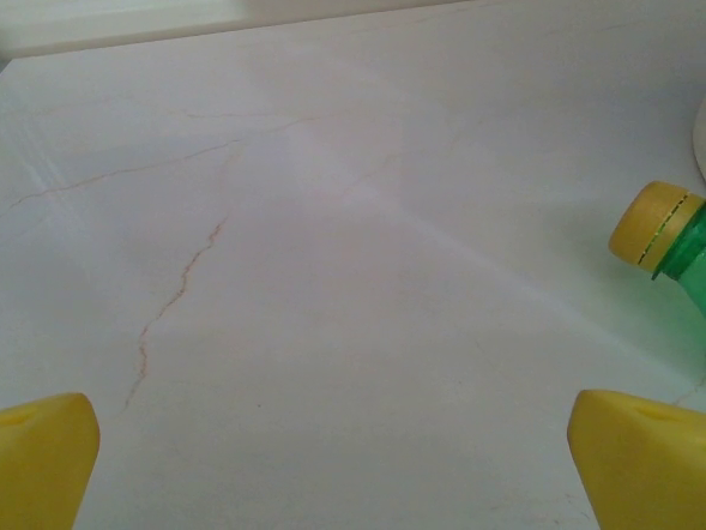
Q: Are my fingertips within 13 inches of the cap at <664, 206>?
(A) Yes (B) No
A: A
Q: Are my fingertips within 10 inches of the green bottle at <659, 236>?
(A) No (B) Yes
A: B
